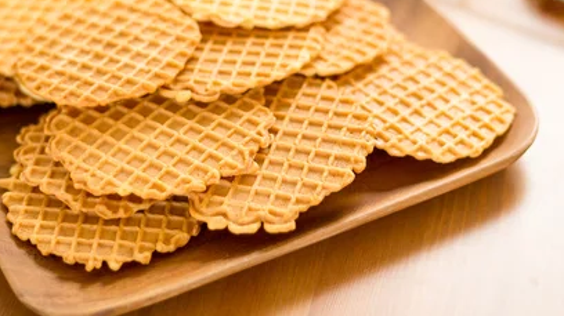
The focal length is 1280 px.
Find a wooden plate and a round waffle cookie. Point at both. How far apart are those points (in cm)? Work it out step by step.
Wooden plate: pixel (206, 251), depth ~ 49.3 cm
Round waffle cookie: pixel (158, 145), depth ~ 51.3 cm
Gap across the image ~ 4.5 cm
Depth gap = 51.3 - 49.3 = 2.0 cm
Distance = sqrt(gap across the image**2 + depth gap**2) = sqrt(4.5**2 + 2.0**2) = 4.9 cm
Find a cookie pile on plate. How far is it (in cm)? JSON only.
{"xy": [198, 90], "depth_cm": 53.1}
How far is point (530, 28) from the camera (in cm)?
61.1
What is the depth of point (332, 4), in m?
0.575
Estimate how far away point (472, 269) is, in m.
0.505
